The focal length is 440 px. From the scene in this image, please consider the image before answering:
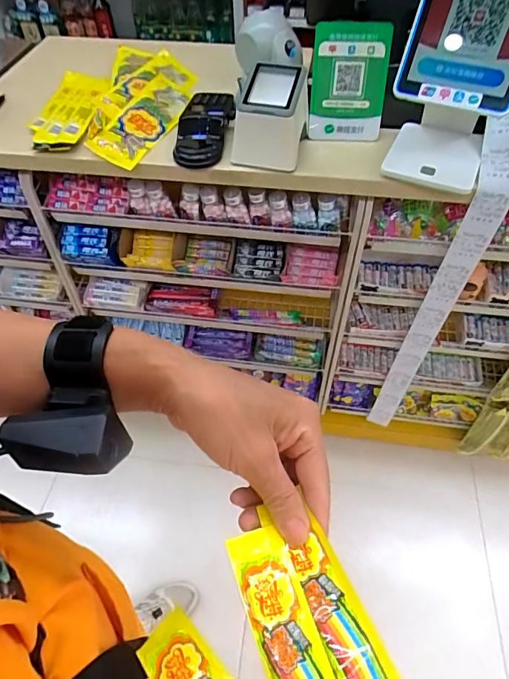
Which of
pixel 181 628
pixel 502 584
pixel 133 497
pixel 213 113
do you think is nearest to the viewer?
pixel 181 628

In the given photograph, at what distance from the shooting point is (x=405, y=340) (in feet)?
2.988

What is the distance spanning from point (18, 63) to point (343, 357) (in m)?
0.943

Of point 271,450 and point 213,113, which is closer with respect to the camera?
point 271,450

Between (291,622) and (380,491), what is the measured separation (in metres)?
1.099

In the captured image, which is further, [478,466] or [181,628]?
[478,466]

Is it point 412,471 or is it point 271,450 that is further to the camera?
point 412,471

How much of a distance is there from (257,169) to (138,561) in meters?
1.142

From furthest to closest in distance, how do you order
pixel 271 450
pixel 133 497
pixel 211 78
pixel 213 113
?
pixel 133 497
pixel 211 78
pixel 213 113
pixel 271 450

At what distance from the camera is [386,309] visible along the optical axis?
0.960m

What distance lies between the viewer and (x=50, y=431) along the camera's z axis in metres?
0.240

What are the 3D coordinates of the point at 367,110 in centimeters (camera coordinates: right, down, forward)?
(17.7, -35.8, 68.4)

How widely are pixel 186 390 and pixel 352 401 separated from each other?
37.73 inches

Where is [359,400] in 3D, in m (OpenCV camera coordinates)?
(0.274, 0.158, 1.141)

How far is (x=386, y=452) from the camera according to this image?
49.29 inches

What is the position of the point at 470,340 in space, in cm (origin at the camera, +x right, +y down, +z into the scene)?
(45.0, 0.2, 91.1)

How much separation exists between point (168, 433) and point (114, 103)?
0.906 metres

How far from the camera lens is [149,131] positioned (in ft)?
2.375

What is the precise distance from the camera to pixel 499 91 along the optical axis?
0.473 m

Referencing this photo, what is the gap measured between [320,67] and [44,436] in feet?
2.179

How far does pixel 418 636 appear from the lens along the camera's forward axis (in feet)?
3.618

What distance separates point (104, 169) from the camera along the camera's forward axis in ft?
2.315

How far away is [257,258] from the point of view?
0.865m
